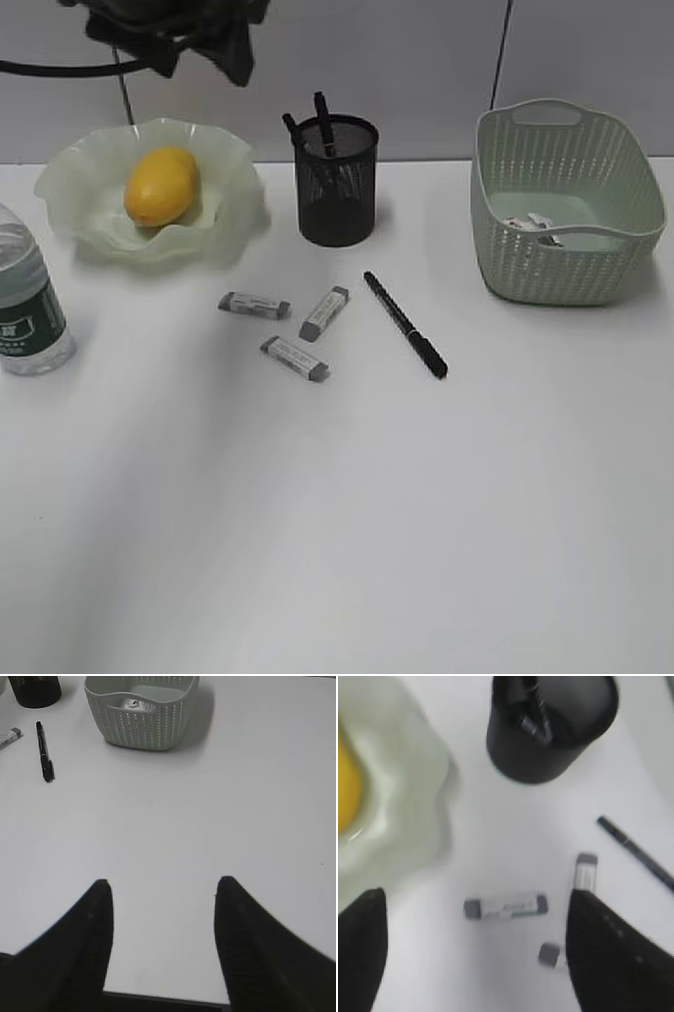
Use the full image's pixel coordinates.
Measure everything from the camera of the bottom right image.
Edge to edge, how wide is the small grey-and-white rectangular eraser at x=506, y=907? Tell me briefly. Around 1.8 cm across.
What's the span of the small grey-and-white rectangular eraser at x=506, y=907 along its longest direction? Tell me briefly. Around 6.7 cm, longest side.
